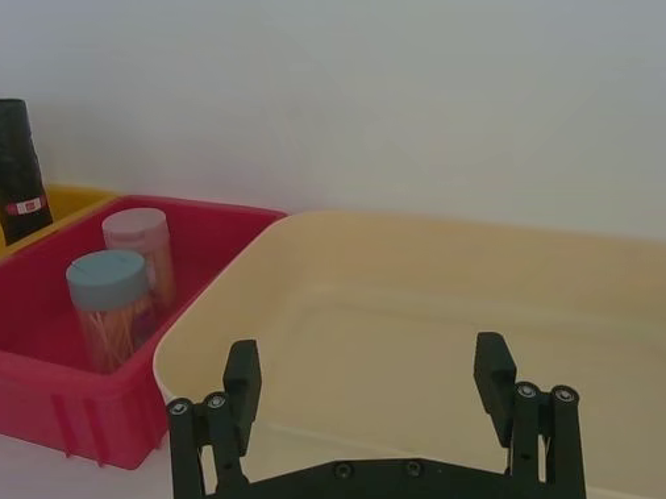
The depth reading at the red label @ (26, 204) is 18 inches.
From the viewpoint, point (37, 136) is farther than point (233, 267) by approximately 6 inches.
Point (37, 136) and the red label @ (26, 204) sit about 4 inches from each other.
